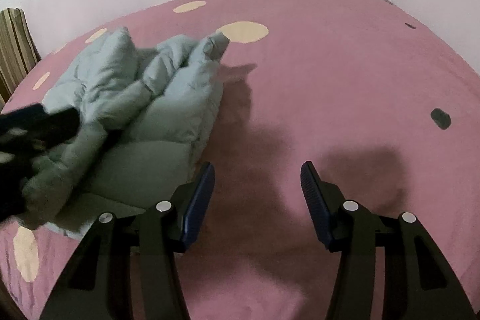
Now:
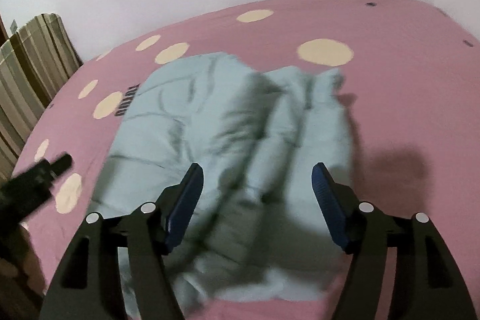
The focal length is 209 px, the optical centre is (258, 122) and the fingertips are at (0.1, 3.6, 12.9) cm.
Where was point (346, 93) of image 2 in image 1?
[247, 64]
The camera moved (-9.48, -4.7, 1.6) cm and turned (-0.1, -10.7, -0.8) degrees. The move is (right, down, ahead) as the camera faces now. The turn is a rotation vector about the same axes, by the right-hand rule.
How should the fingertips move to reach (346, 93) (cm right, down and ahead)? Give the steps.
Match in image 1: (247, 64)
Lens distortion: too large to triangulate
Estimated depth ≈ 30.3 cm
Right of the camera ≈ 13.6 cm
Down from the camera ≈ -4.6 cm
From the fingertips = (right, down, depth) − fingertips = (13.6, -4.6, 30.3) − (0.1, 3.6, 12.9) = (13.5, -8.2, 17.4) cm
Would closing now pinch that exact spot? no
